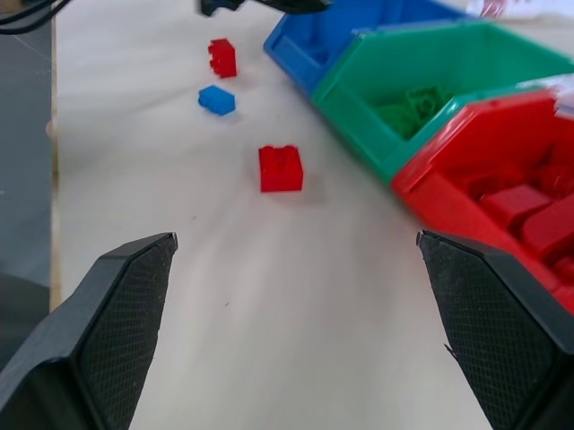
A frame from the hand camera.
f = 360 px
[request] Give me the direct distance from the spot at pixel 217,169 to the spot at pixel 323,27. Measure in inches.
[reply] 8.8 in.
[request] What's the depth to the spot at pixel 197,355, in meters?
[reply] 0.182 m.
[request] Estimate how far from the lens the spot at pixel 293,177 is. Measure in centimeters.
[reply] 26.4 cm.
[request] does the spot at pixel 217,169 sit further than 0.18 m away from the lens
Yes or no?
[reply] Yes.
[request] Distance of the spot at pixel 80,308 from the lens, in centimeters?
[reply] 6.1 cm.
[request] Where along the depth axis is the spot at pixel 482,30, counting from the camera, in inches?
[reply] 13.0 in.
